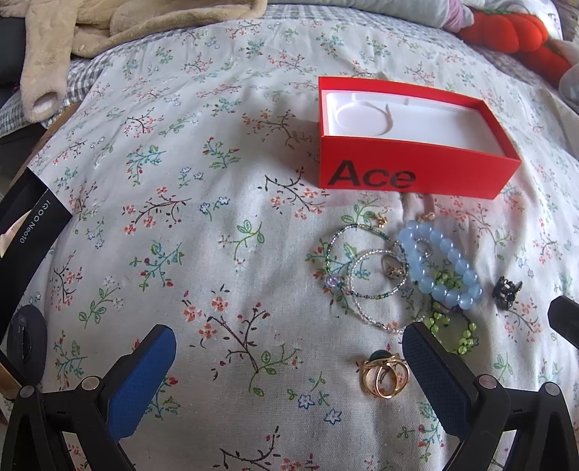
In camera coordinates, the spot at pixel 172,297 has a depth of seventeen centimetres.
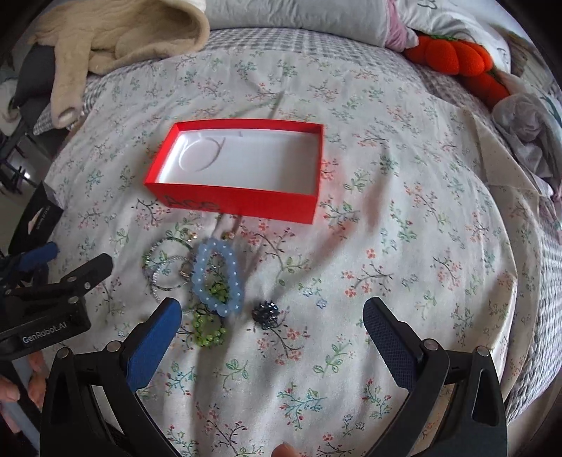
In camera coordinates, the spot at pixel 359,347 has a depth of eighteen centimetres.
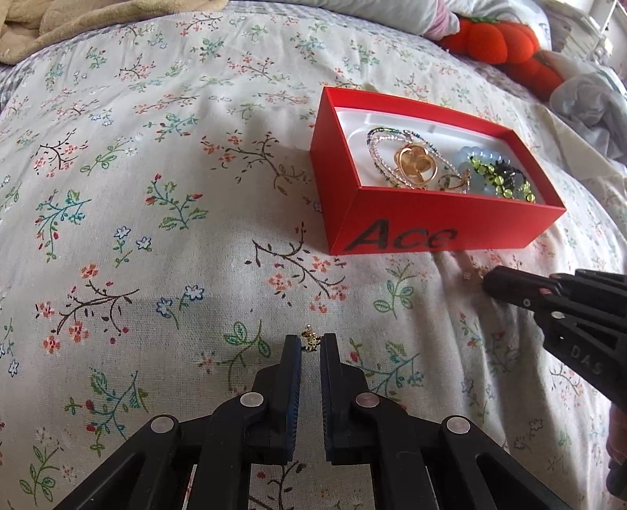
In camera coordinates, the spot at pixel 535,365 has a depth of fourteen centimetres.
